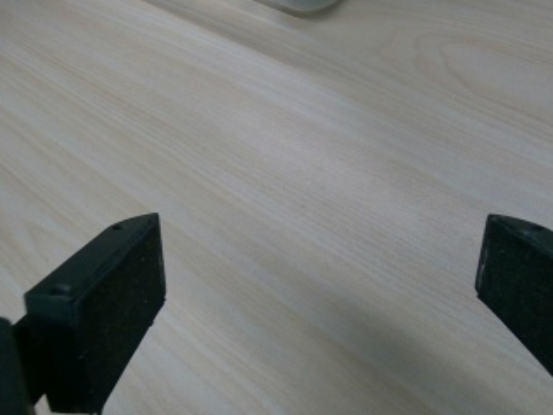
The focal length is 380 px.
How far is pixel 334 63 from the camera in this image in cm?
20.0

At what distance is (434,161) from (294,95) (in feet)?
0.258

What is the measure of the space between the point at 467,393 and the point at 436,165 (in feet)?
0.303

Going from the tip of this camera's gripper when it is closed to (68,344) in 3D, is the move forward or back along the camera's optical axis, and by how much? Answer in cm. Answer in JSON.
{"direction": "back", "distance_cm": 5.0}

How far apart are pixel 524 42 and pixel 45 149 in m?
0.263

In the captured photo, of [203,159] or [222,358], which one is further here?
[203,159]

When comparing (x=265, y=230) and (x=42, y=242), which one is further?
(x=42, y=242)

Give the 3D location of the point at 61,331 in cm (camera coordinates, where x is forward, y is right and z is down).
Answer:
(6.2, -3.5, 2.0)

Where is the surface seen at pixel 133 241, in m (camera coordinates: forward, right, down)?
(0.081, -0.030, 0.007)

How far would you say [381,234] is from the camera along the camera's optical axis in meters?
0.160

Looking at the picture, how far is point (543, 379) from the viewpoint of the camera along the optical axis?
5.05 inches

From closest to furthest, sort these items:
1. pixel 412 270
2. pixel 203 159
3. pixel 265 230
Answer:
pixel 412 270, pixel 265 230, pixel 203 159

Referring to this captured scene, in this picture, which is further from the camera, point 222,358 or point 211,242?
point 211,242

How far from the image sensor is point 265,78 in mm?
206

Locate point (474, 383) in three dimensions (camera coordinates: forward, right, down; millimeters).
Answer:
(132, 71, 63)

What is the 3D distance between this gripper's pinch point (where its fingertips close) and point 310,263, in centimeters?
5.3

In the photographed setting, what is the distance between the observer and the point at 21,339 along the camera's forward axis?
2.44 inches

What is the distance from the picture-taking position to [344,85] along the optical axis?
19.3 cm

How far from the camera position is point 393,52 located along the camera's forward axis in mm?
194

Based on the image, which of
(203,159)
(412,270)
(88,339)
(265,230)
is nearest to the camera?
(88,339)

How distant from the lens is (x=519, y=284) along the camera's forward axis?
80 millimetres

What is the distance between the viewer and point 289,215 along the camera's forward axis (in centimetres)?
17.2

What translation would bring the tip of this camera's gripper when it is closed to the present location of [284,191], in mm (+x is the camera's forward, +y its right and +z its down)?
(66, -9, -14)

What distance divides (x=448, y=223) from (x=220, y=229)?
101mm

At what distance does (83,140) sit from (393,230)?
176mm

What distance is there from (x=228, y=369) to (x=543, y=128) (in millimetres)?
171

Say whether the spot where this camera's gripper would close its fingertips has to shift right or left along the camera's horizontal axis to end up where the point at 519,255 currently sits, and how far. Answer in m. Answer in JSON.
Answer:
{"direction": "right", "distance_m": 0.041}
